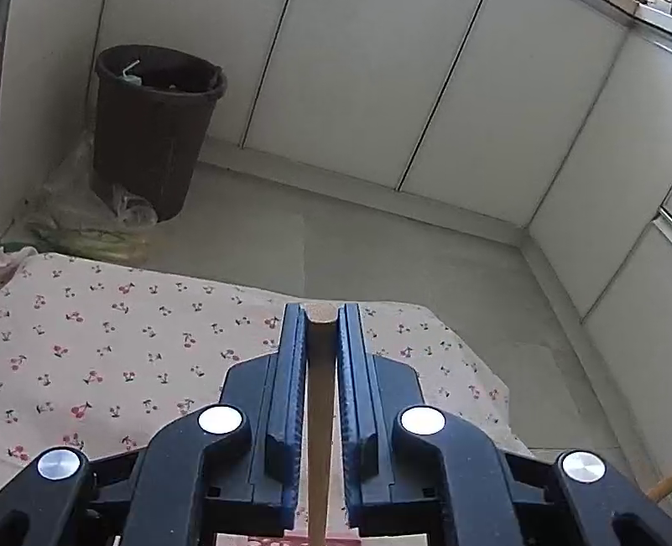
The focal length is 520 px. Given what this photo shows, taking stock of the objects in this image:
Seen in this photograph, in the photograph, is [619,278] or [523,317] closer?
[619,278]

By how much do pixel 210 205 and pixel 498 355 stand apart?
2.344 feet

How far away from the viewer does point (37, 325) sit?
42.4cm

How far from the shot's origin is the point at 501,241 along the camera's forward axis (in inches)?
57.20

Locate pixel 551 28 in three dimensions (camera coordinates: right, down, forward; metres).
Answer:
(0.516, -0.559, 1.044)

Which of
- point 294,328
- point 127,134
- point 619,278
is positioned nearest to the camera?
point 294,328

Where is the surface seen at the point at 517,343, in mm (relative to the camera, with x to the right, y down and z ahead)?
(410, 169, 1126)

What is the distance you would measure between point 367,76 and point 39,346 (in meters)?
0.931

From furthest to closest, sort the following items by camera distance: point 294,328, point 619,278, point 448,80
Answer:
1. point 448,80
2. point 619,278
3. point 294,328

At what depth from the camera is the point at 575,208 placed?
1206mm

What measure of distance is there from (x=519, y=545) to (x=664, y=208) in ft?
3.552

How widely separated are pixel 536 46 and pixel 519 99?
0.140m

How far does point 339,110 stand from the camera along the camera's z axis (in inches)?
45.56

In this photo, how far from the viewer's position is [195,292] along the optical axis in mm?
526

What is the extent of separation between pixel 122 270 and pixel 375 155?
842 mm

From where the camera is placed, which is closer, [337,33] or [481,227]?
[337,33]

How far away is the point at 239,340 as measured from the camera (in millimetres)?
499

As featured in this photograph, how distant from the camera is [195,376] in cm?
44.7

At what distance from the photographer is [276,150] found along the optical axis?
121.6cm

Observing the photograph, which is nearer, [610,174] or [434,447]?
[434,447]

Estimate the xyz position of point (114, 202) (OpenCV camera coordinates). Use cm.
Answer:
(-41.1, -12.1, 89.3)

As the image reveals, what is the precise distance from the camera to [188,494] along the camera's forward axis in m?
0.066

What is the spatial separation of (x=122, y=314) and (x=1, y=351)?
127 mm
